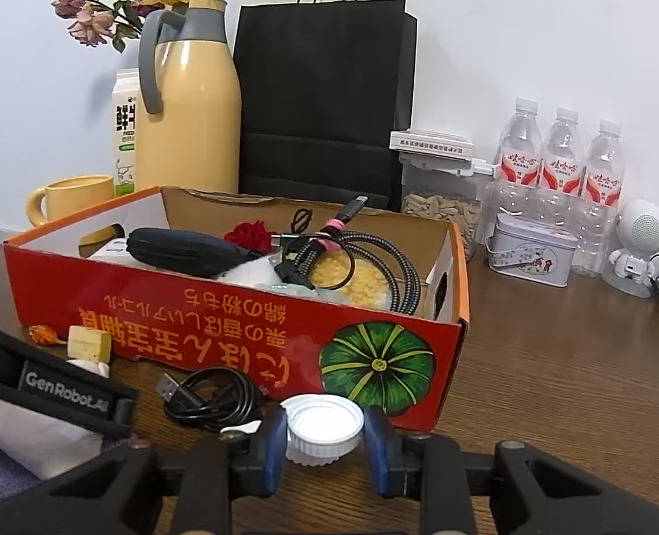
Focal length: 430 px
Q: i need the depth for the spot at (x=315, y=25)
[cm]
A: 52.2 centimeters.
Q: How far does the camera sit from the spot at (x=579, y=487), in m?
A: 0.066 meters.
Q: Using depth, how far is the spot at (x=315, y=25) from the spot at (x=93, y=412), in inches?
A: 21.7 inches.
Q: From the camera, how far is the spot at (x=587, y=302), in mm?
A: 449 millimeters.
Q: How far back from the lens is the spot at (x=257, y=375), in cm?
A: 23.5 centimeters.
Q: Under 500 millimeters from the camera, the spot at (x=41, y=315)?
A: Yes.
